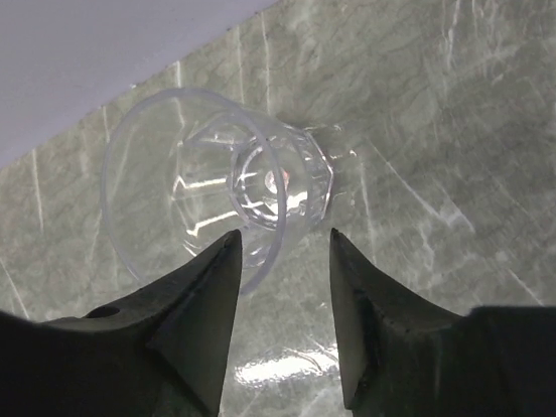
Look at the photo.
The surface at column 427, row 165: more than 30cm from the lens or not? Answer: no
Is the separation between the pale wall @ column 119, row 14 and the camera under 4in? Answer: no
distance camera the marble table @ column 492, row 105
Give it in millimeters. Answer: 179mm
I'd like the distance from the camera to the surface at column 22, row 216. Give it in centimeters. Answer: 33cm
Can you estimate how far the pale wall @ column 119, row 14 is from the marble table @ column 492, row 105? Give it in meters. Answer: 0.19m
